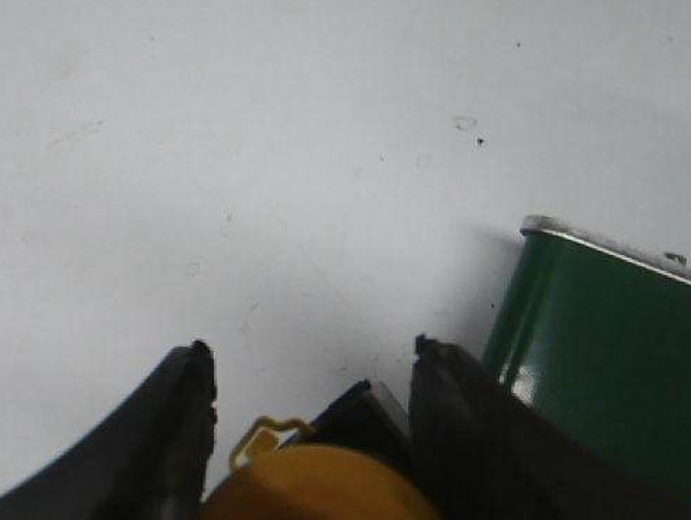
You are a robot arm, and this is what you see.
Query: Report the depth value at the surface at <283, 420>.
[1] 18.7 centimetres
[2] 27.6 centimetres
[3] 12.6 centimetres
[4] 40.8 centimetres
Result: 2
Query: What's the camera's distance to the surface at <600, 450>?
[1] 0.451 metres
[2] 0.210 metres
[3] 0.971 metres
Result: 2
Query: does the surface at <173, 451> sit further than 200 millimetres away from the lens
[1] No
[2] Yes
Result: 1
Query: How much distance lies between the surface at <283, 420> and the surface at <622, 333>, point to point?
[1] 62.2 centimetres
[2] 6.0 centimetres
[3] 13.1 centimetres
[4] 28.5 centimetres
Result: 3
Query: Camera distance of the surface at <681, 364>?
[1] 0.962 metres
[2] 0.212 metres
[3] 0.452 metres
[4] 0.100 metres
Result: 2
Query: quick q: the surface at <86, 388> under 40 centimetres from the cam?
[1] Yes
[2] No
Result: 1
